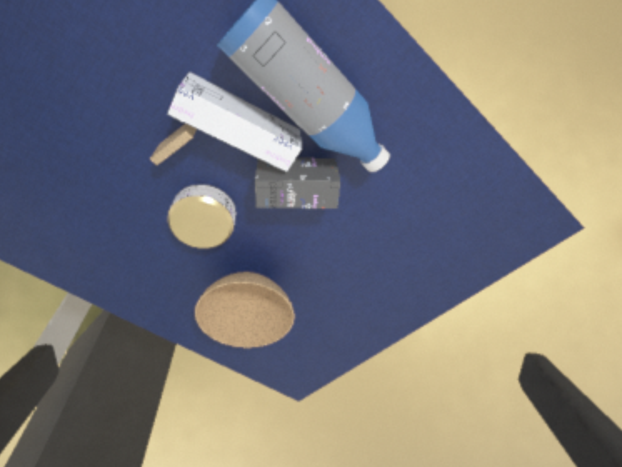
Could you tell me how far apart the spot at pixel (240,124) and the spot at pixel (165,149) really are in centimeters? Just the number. 10
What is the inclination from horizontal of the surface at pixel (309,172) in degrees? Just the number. 89
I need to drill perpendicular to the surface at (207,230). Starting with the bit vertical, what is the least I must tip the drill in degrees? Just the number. 0
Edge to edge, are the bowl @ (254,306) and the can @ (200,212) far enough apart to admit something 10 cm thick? No
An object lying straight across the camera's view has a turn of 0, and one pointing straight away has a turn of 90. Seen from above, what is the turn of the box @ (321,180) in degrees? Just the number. 3
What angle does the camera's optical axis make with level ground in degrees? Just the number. 51
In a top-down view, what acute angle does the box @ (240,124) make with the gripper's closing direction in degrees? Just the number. 28
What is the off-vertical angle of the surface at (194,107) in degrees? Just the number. 89
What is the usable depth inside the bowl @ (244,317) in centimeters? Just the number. 6
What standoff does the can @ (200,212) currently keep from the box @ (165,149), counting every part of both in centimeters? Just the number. 6
